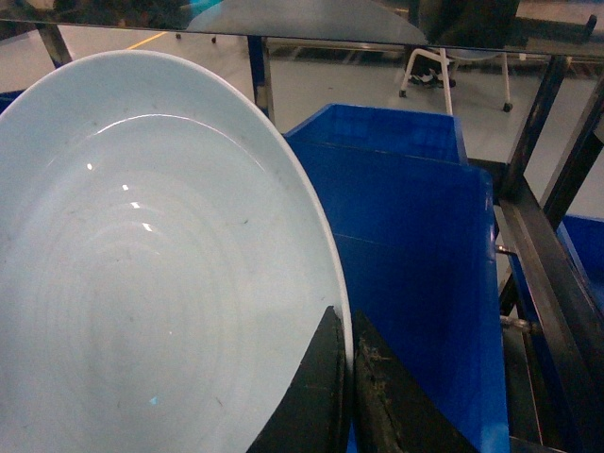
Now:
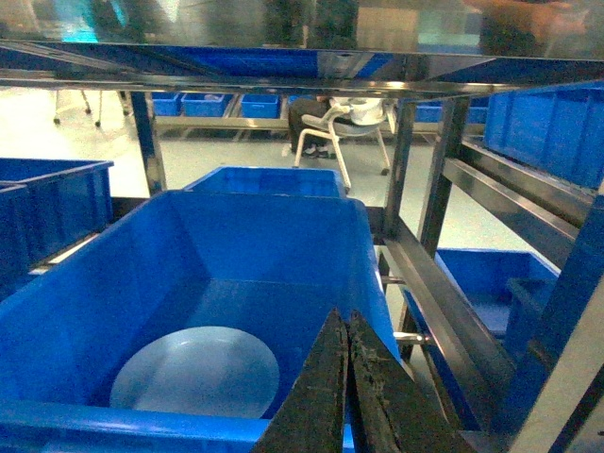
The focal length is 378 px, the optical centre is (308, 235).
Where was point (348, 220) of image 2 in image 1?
[469, 193]
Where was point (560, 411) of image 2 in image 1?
out of view
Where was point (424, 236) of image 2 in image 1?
[550, 203]
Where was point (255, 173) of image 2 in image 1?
[365, 113]
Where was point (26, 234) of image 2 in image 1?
hidden
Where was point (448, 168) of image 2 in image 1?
[601, 129]
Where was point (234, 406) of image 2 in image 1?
hidden
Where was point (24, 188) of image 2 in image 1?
hidden
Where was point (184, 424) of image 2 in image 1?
hidden
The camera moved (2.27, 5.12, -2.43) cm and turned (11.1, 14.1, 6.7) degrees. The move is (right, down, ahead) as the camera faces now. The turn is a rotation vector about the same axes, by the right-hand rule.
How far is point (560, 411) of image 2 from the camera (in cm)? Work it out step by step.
Same point in image 1: out of view, so can't triangulate
Depth ≈ 33.9 cm
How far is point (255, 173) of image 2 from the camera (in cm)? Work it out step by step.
Same point in image 1: (365, 113)
Lens distortion: small
With the camera's turn undone = (365, 113) rotated by (-11.1, -14.1, -6.7) degrees = (261, 190)
Parallax in y = 190 - 173 = 17 px
Pixels from centre = 190 - 235 = -45 px
Depth = (focal length · move down - pixels from centre · move ahead) / parallax = (378 · 5.12 - (-45) · (-2.43)) / 17 = (1935.36 - 109.35) / 17 = 1826.01 / 17 = 107.4 cm
